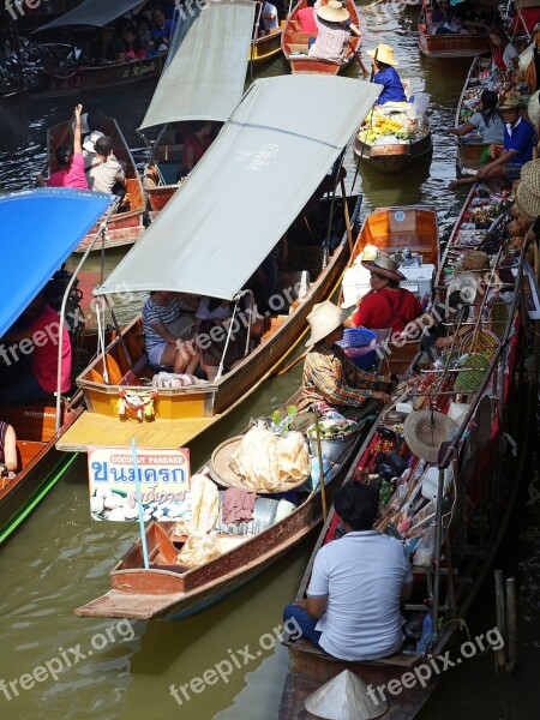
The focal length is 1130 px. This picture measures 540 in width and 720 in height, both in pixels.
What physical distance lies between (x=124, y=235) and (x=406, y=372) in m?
5.09

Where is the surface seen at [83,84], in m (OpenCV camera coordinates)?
(-3.14, -4.63, 19.05)

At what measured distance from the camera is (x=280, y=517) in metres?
7.81

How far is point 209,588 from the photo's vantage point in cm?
718

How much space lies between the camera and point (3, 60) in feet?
63.1

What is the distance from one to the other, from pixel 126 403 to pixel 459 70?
12009 mm

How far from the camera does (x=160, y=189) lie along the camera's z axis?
12.9 m

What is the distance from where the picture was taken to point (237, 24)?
52.2 feet

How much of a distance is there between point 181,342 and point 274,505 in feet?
6.94

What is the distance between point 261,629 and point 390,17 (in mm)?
17638

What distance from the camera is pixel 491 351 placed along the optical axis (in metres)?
8.16

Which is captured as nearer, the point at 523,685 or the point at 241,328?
the point at 523,685

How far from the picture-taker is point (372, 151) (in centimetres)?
1418

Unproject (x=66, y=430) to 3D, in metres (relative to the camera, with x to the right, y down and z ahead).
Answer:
(-1.61, 0.56, 8.98)

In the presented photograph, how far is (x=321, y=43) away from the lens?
60.3 feet

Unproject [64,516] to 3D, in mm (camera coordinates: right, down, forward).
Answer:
(-1626, 1238, 8953)

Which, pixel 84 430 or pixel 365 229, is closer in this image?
pixel 84 430

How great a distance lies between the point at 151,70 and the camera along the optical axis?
19.2 meters

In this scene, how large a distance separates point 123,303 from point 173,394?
12.3 ft

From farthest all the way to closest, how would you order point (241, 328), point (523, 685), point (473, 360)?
point (241, 328), point (473, 360), point (523, 685)

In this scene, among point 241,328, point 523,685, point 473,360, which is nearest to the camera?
point 523,685

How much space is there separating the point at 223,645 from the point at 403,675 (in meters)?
1.67

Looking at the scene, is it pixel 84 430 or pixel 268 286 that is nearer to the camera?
pixel 84 430
